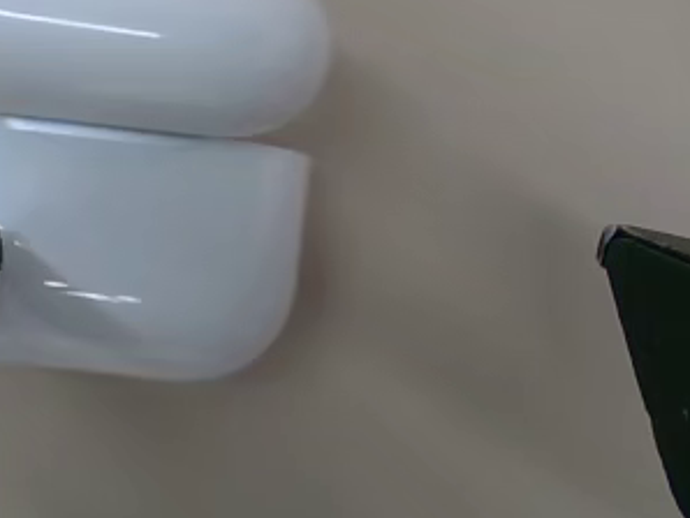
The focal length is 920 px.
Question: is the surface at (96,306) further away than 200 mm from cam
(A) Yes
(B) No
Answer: B

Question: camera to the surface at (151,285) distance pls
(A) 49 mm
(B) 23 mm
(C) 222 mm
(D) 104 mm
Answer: D

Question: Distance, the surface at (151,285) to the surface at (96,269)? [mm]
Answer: 7 mm

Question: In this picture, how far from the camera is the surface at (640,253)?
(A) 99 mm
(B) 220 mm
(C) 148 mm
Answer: A

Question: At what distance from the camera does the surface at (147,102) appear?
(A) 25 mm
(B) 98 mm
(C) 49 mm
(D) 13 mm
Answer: B

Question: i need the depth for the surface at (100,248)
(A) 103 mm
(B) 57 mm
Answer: A

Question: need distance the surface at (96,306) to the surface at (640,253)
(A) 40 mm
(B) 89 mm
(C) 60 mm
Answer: C

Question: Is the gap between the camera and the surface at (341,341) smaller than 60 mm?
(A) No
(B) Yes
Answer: A

